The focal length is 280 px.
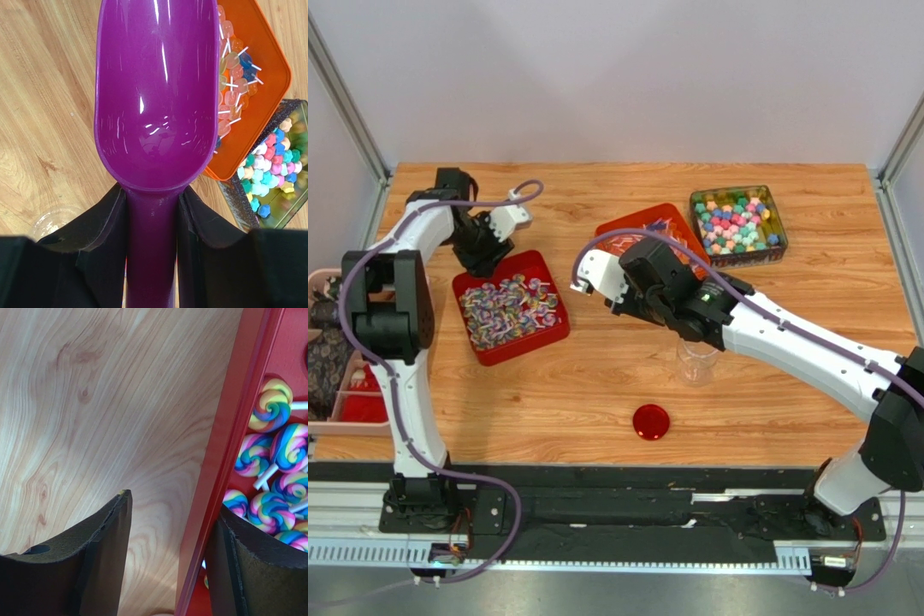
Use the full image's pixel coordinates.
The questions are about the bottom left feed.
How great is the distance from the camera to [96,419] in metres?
0.158

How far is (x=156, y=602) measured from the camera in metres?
0.219

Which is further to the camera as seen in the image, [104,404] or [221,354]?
[104,404]

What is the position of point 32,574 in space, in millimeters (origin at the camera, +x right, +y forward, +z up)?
(-19, 44, -18)

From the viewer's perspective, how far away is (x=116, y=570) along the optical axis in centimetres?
10.1

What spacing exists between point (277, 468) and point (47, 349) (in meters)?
0.134

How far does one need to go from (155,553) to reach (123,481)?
6.1cm

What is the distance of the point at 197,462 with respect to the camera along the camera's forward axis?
6.29 inches

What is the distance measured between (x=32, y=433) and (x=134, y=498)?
7.2 centimetres

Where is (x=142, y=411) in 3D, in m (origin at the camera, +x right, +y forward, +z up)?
(-0.006, 0.152, 0.027)

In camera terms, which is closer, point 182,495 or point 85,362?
point 85,362

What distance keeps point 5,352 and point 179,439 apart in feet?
0.338

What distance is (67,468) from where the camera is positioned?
17.5cm

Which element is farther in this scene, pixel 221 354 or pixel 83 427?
pixel 83 427

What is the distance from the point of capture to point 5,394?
0.525 ft

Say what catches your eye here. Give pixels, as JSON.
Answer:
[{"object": "square red tray", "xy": [224, 436]}]

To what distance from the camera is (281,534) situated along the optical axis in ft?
0.500

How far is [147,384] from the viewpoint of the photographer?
0.476 ft
